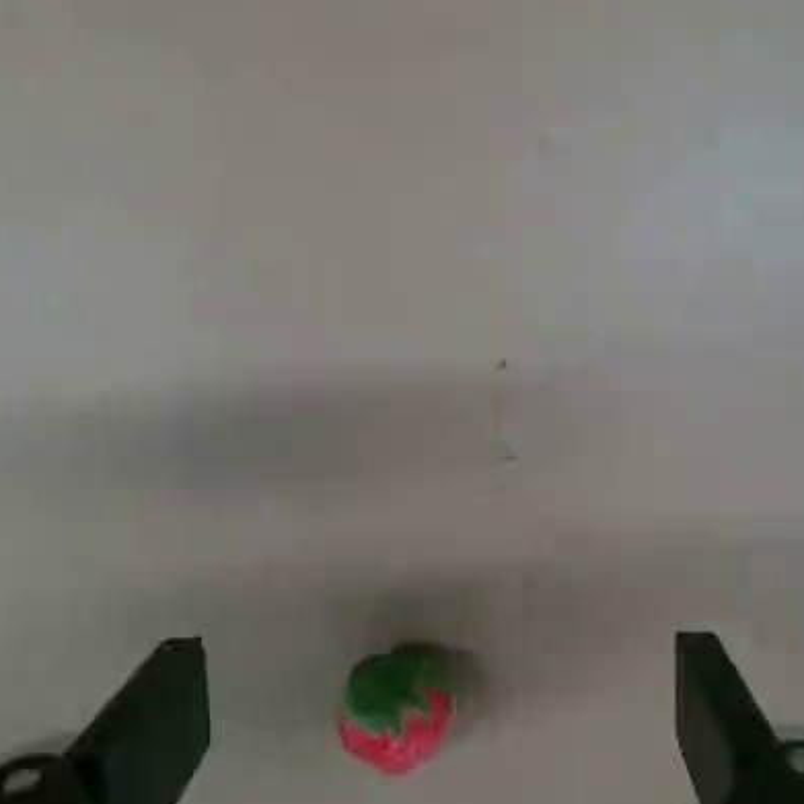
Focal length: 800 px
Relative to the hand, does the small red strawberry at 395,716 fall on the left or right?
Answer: From what I can see, left.
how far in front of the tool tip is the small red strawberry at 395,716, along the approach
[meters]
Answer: The small red strawberry at 395,716: 0.063 m.
